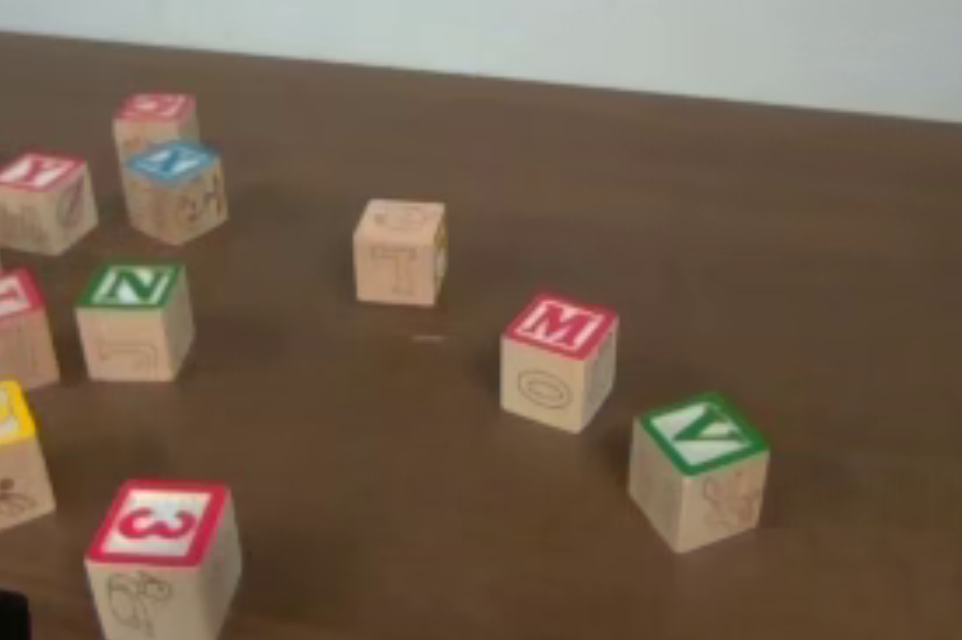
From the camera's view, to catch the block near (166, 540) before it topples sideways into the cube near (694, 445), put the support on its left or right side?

right

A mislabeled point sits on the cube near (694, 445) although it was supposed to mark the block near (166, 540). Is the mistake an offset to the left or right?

right

